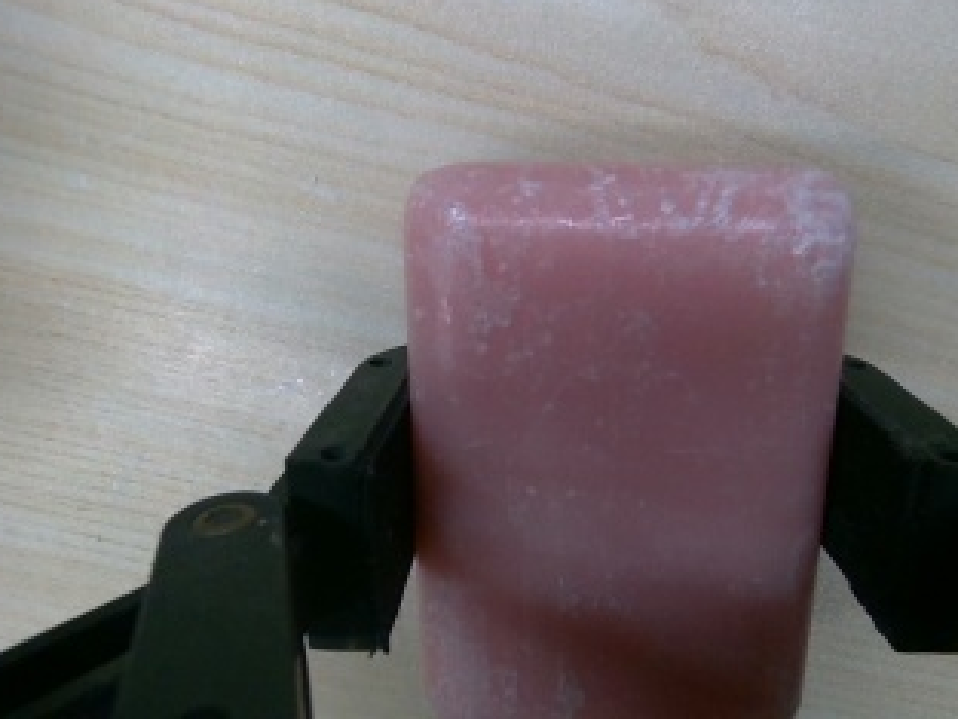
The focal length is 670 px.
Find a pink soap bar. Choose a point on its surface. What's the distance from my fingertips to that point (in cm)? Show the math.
Where the fingertips would meet: at (605, 402), depth ≈ 11.2 cm
Pink soap bar: at (628, 292), depth ≈ 7.0 cm
Ahead = object depth - fingertip depth = 7.0 - 11.2 = -4.2 cm
Right of the fingertips ≈ -0.1 cm
Down from the fingertips ≈ -1.5 cm
Straight-line distance = √(ahead² + right² + down²) = √((-4.2)² + (-0.1)² + (-1.5)²) = 4.5 cm
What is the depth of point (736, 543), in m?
0.077
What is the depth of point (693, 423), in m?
0.074
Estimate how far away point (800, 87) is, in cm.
9.6
